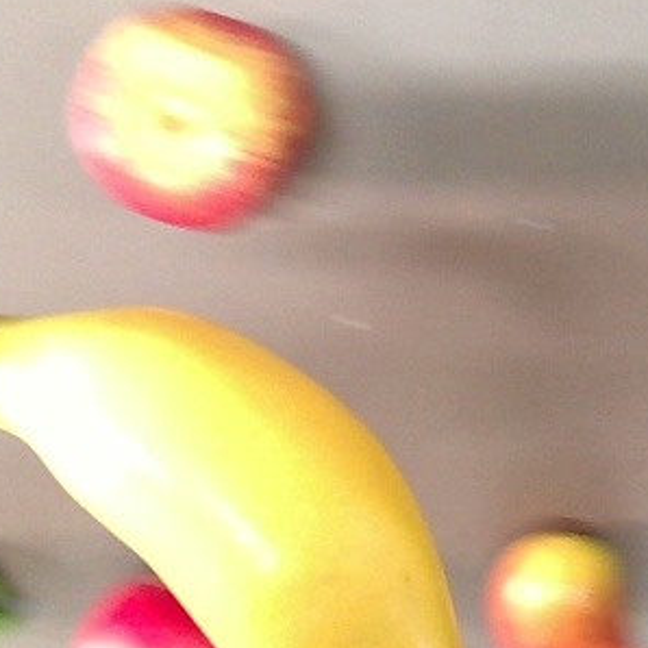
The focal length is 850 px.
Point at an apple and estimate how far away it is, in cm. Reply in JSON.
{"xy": [192, 107], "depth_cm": 26.8}
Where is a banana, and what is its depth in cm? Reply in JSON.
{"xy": [270, 509], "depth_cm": 11.4}
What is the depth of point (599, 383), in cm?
36.7
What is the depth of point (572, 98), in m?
0.311
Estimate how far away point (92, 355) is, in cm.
12.1
